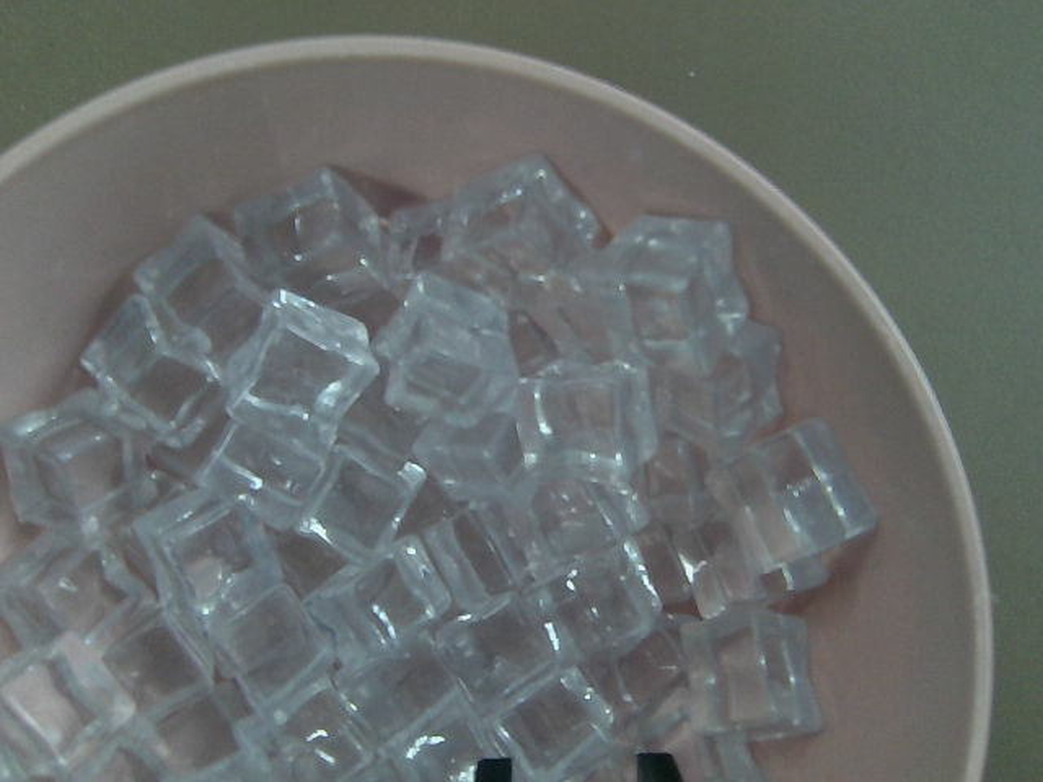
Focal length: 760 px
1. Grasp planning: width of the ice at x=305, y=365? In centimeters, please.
2.6cm
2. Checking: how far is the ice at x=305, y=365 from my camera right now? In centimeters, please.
16.9cm
